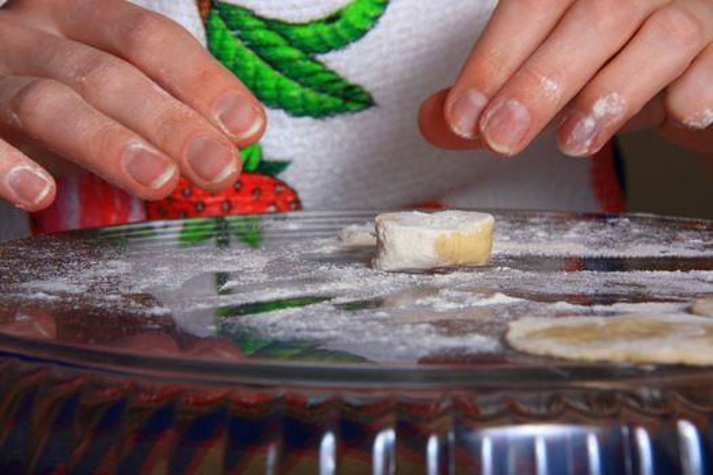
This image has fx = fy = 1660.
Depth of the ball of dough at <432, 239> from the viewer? About 41.4 centimetres from the camera.
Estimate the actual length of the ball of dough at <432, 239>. 2.9 centimetres end to end.
